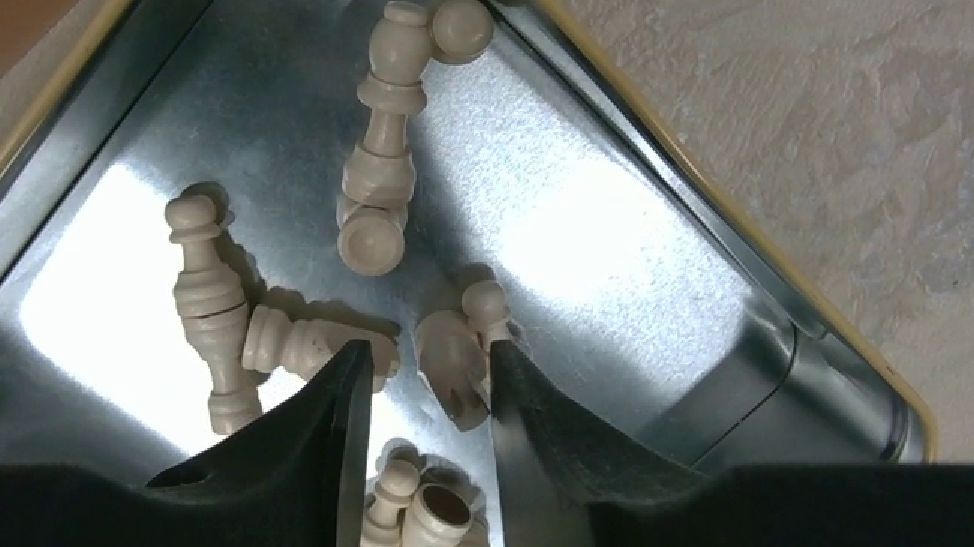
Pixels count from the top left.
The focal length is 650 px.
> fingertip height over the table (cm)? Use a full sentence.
The fingertips are 2.9 cm off the table.
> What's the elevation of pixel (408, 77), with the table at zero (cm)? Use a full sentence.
Measured up from the table, pixel (408, 77) is at 2.5 cm.
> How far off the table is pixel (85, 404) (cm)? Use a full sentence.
Measured up from the table, pixel (85, 404) is at 0.0 cm.
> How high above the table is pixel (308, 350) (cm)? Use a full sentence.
Relative to the table, the height of pixel (308, 350) is 2.0 cm.
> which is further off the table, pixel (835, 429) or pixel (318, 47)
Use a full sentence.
Of pixel (835, 429) and pixel (318, 47), pixel (835, 429) is higher.
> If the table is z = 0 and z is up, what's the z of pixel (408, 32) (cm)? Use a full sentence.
Measured up from the table, pixel (408, 32) is at 2.7 cm.
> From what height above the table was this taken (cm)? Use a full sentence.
The lens's height over the table is 16.5 cm.
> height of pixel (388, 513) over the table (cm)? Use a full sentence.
Measured up from the table, pixel (388, 513) is at 1.6 cm.
